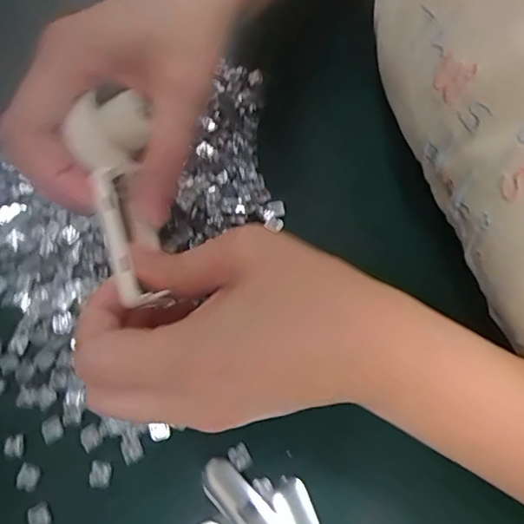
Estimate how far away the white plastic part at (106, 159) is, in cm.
19.5
